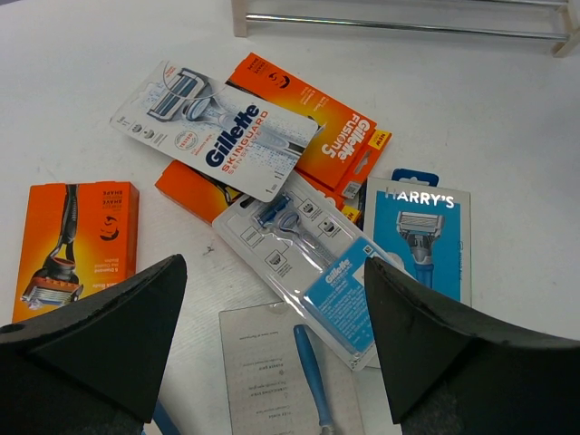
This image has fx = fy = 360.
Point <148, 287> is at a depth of 11cm.
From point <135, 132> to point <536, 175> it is 47cm.
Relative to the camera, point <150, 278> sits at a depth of 11cm.
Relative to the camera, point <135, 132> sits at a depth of 37cm.
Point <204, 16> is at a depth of 47cm.
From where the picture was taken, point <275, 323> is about 33cm away.
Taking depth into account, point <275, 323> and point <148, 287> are 23cm apart.
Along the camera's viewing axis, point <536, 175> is 43cm out.
